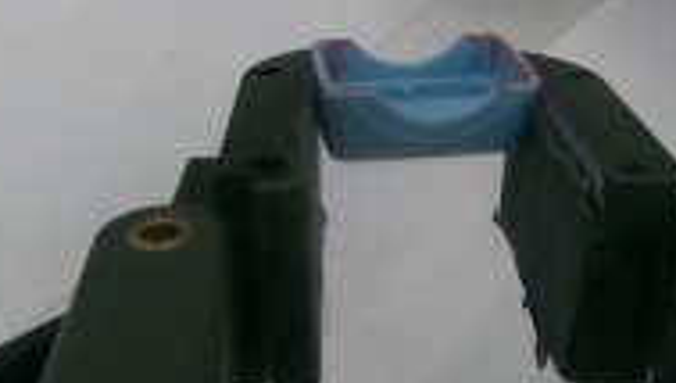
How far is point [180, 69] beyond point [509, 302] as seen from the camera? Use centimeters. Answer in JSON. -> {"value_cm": 4}
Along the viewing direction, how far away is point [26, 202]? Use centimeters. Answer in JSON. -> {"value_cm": 19}
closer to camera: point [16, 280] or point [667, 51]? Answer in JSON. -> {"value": "point [16, 280]"}
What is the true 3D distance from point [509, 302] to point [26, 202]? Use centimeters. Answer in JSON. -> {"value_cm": 12}
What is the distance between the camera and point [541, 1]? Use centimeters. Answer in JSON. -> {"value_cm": 22}
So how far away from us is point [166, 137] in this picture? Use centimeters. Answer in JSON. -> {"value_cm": 20}
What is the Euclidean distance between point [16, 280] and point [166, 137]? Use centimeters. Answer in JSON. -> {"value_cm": 5}
